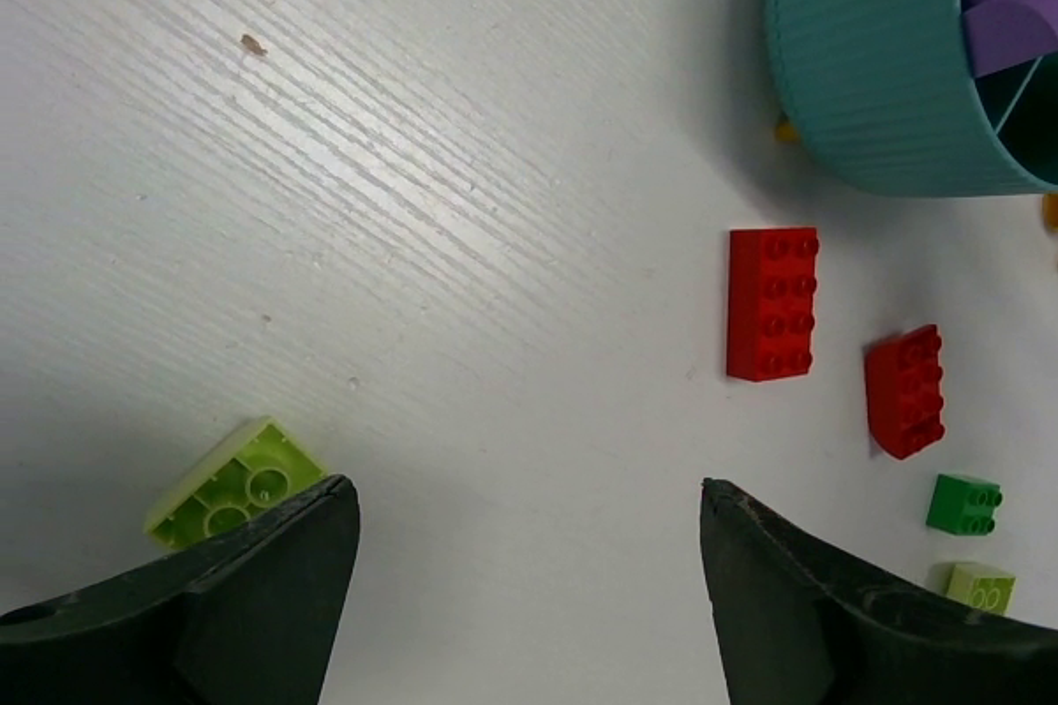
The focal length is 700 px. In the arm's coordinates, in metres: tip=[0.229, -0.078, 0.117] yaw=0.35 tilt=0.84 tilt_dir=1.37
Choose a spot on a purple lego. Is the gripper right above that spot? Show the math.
Purple lego: at (1028, 22)
Where the gripper would land: (383, 410)
Offset right in the image: about 0.146 m
Offset up in the image: about 0.114 m
Image right, in the arm's axes = (cos(yaw), sin(yaw)) = (cos(0.35), sin(0.35)) = (0.939, 0.343)
Image up, in the arm's axes = (-sin(yaw), cos(yaw)) = (-0.343, 0.939)
Move = offset right * image right + offset up * image up = 0.146 * (0.939, 0.343) + 0.114 * (-0.343, 0.939) = (0.098, 0.157) m
Target = tip + move = (0.229, -0.078) + (0.098, 0.157) = (0.327, 0.079) m
Length of the move = sqrt(0.098^2 + 0.157^2) = 0.185 m
Lined up (within 0.02 m)? 0.185 >= 0.02, so no
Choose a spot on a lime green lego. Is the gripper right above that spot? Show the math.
Lime green lego: at (256, 469)
Where the gripper would land: (383, 410)
Offset right in the image: about -0.044 m
Offset up in the image: about -0.010 m
Image right, in the arm's axes = (cos(yaw), sin(yaw)) = (cos(0.35), sin(0.35)) = (0.939, 0.343)
Image up, in the arm's axes = (-sin(yaw), cos(yaw)) = (-0.343, 0.939)
Move = offset right * image right + offset up * image up = -0.044 * (0.939, 0.343) + (-0.010) * (-0.343, 0.939) = (-0.038, -0.024) m
Target = tip + move = (0.229, -0.078) + (-0.038, -0.024) = (0.191, -0.102) m
Length of the move = sqrt((-0.038)^2 + (-0.024)^2) = 0.045 m
Lined up (within 0.02 m)? 0.045 >= 0.02, so no
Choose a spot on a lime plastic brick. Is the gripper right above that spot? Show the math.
Lime plastic brick: at (981, 586)
Where the gripper would land: (383, 410)
Offset right in the image: about 0.344 m
Offset up in the image: about -0.133 m
Image right, in the arm's axes = (cos(yaw), sin(yaw)) = (cos(0.35), sin(0.35)) = (0.939, 0.343)
Image up, in the arm's axes = (-sin(yaw), cos(yaw)) = (-0.343, 0.939)
Move = offset right * image right + offset up * image up = 0.344 * (0.939, 0.343) + (-0.133) * (-0.343, 0.939) = (0.369, -0.007) m
Target = tip + move = (0.229, -0.078) + (0.369, -0.007) = (0.598, -0.085) m
Length of the move = sqrt(0.369^2 + (-0.007)^2) = 0.369 m
Lined up (within 0.02 m)? 0.369 >= 0.02, so no
